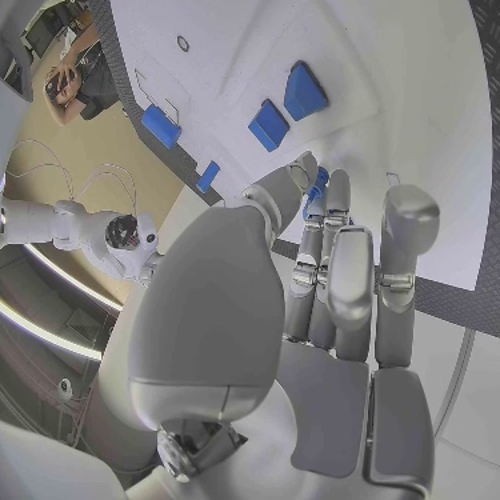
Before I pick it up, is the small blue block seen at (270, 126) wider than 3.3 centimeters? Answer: no
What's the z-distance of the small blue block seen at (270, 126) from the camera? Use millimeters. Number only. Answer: 106
